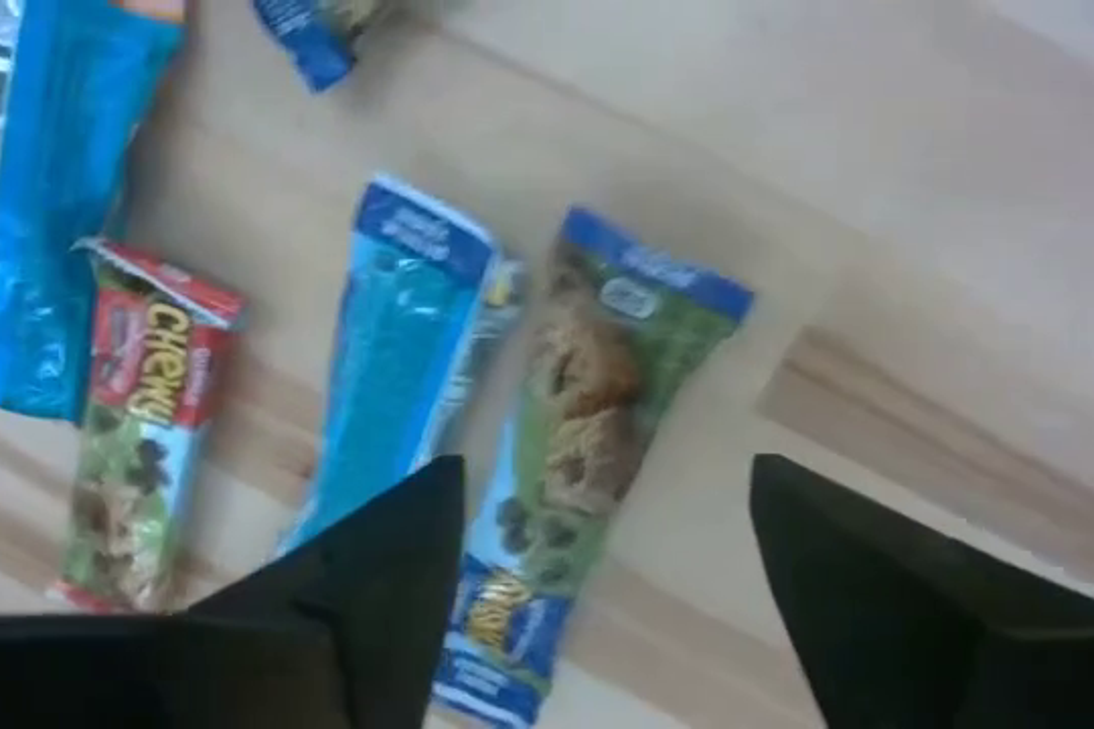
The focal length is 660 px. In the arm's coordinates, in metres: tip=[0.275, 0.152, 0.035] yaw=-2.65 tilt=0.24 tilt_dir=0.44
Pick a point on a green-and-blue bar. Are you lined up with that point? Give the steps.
Green-and-blue bar: pixel (586, 424)
Going straight down, the gripper lands at: (633, 405)
Error right in the image ≈ -0.010 m
Error up in the image ≈ -0.005 m
Image right, in the arm's axes = (cos(yaw), sin(yaw)) = (cos(-2.65), sin(-2.65)) = (-0.882, -0.472)
Image up, in the arm's axes = (-sin(yaw), cos(yaw)) = (0.472, -0.882)
Move = error right · image right + error up · image up = -0.010 · (-0.882, -0.472) + (-0.005) · (0.472, -0.882) = (0.006, 0.009) m
New position = tip + move = (0.275, 0.152) + (0.006, 0.009) = (0.281, 0.161) m
Distance to move = √(0.006² + 0.009²) = 0.011 m
Lined up (within 0.02 m)? 0.011 < 0.02, so yes
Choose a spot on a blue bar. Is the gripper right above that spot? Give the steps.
Blue bar: pixel (404, 333)
Going straight down, the gripper lands at: (633, 405)
Error right in the image ≈ -0.053 m
Error up in the image ≈ 0.011 m
Image right, in the arm's axes = (cos(yaw), sin(yaw)) = (cos(-2.65), sin(-2.65)) = (-0.882, -0.472)
Image up, in the arm's axes = (-sin(yaw), cos(yaw)) = (0.472, -0.882)
Move = error right · image right + error up · image up = -0.053 · (-0.882, -0.472) + 0.011 · (0.472, -0.882) = (0.052, 0.015) m
New position = tip + move = (0.275, 0.152) + (0.052, 0.015) = (0.327, 0.167) m
Distance to move = √(0.052² + 0.015²) = 0.054 m
Lined up (within 0.02 m)? 0.054 ≥ 0.02, so no
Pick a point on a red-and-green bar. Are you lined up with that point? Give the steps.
Red-and-green bar: pixel (140, 424)
Going straight down, the gripper lands at: (633, 405)
Error right in the image ≈ -0.126 m
Error up in the image ≈ -0.017 m
Image right, in the arm's axes = (cos(yaw), sin(yaw)) = (cos(-2.65), sin(-2.65)) = (-0.882, -0.472)
Image up, in the arm's axes = (-sin(yaw), cos(yaw)) = (0.472, -0.882)
Move = error right · image right + error up · image up = -0.126 · (-0.882, -0.472) + (-0.017) · (0.472, -0.882) = (0.103, 0.074) m
New position = tip + move = (0.275, 0.152) + (0.103, 0.074) = (0.378, 0.226) m
Distance to move = √(0.103² + 0.074²) = 0.127 m
Lined up (within 0.02 m)? 0.127 ≥ 0.02, so no
